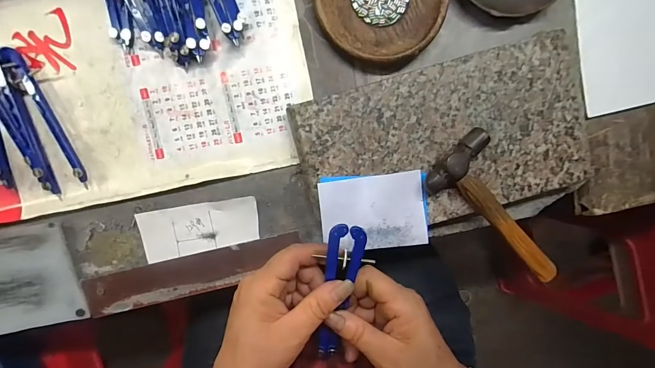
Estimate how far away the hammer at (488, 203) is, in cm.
30.1
